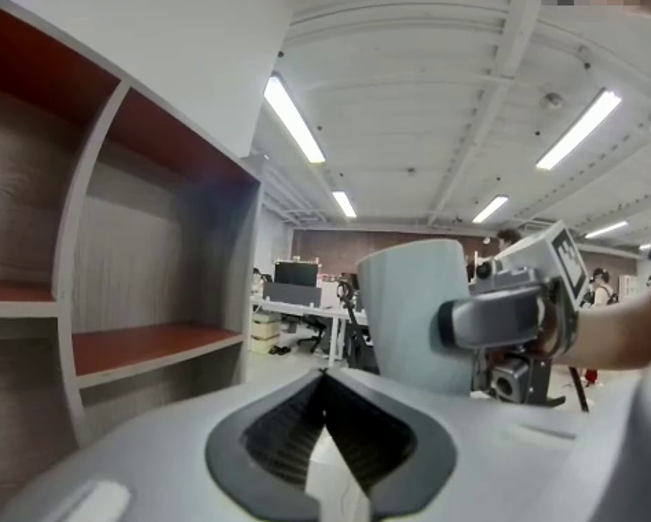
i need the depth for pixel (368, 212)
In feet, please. Looks like 14.7 feet.
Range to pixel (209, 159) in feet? It's roughly 0.9 feet from the lens.
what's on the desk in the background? a dark monitor
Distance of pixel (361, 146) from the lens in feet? Close to 8.4 feet.
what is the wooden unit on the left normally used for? it's used for storing or displaying things on its shelves.
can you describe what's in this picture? a gripper's-eye view of an office with a light blue-grey cup beside another handheld device, empty shelves with reddish boards on the left, and desks under long ceiling lights in the background.
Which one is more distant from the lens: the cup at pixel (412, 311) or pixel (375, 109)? Pixel (375, 109) is the more distant one.
